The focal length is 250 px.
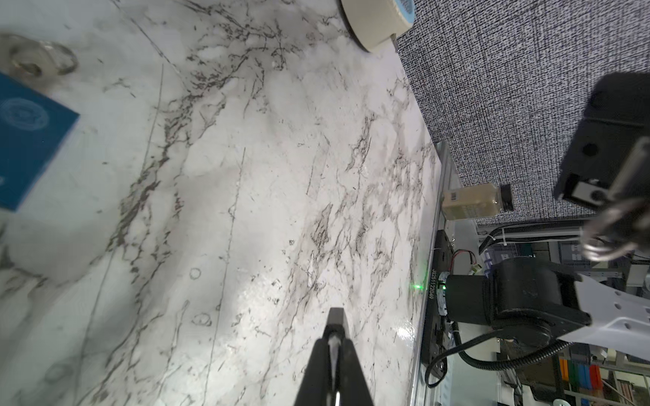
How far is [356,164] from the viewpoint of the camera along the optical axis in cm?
25.6

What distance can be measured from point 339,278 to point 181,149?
5.76 inches

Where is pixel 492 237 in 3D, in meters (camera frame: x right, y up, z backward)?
(0.432, -0.082, -0.636)

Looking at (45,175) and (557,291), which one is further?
(557,291)

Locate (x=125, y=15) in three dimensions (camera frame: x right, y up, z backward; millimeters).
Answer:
(-93, 81, -122)

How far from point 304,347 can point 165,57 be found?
7.18 inches

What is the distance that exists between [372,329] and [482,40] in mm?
439

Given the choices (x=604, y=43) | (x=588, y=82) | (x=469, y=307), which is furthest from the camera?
(x=588, y=82)

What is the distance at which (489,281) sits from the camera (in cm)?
32.4

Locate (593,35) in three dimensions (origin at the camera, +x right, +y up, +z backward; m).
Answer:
(0.375, 0.220, -0.348)

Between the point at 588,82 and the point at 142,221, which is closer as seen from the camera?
the point at 142,221

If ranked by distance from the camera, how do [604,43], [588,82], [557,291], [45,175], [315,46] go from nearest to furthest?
1. [45,175]
2. [315,46]
3. [557,291]
4. [604,43]
5. [588,82]

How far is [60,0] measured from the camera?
0.349 feet

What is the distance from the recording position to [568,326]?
0.833ft

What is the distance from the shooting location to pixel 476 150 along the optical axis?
1.725 feet

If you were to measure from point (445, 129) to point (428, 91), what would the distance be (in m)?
0.087

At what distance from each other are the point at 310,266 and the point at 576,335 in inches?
12.05

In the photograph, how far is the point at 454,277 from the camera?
0.353 m

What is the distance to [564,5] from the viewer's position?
1.116 feet

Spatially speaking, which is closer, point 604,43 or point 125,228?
point 125,228

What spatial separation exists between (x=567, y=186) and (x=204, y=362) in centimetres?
21.9

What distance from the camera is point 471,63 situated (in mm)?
424

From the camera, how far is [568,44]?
36.4 centimetres
